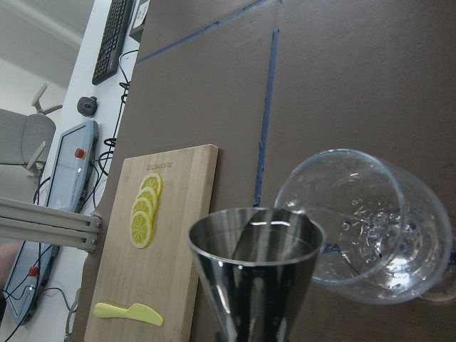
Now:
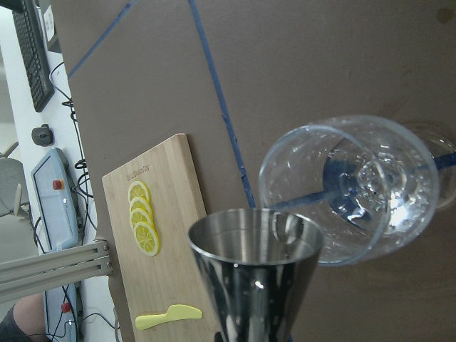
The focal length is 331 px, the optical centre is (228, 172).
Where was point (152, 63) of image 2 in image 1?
[215, 76]
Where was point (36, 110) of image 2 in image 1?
[92, 82]
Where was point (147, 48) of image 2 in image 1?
[216, 63]
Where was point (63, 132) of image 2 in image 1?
[107, 109]
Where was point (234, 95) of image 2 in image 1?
[277, 129]
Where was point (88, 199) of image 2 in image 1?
[101, 176]
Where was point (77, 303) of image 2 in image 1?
[45, 272]
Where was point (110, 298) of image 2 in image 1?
[79, 277]
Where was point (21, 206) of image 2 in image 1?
[35, 163]
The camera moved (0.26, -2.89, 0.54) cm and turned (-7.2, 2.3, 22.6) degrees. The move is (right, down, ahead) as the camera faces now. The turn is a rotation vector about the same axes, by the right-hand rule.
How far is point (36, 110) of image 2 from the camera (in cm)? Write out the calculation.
Same point in image 1: (92, 82)
Lens distortion: small
Without the rotation = (92, 82) rotated by (7.2, -2.3, -22.6) degrees = (38, 101)
Shift in y = 101 - 110 = -9 px, too small to triangulate
Depth: about 111.7 cm
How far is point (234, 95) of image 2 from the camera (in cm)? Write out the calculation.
Same point in image 1: (277, 129)
Lens distortion: small
Without the rotation = (277, 129) rotated by (7.2, -2.3, -22.6) degrees = (236, 74)
Shift in y = 74 - 95 = -21 px
Pixels from centre = 74 - 172 = -98 px
Depth = (focal length * move down - pixels from centre * move ahead) / shift = (331 * (-2.89) - (-98) * 0.54) / (-21) = (-956.59 - (-52.92)) / (-21) = -903.67 / (-21) = 43.0 cm
